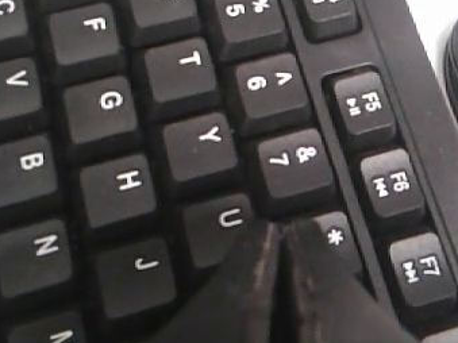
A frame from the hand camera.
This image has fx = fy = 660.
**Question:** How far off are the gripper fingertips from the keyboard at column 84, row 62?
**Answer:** 0.072 m

